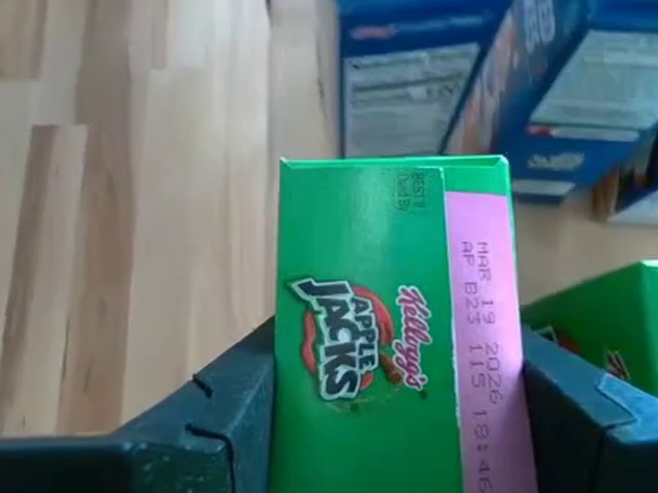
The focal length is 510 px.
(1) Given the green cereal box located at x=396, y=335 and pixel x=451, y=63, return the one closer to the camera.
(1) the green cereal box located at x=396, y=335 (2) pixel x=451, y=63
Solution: (1) the green cereal box located at x=396, y=335
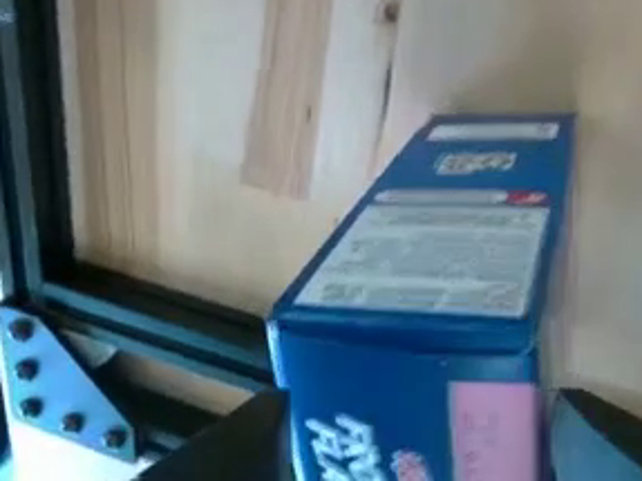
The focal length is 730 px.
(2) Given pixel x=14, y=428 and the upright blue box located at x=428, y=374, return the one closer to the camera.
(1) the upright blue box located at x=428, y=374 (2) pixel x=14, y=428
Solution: (1) the upright blue box located at x=428, y=374
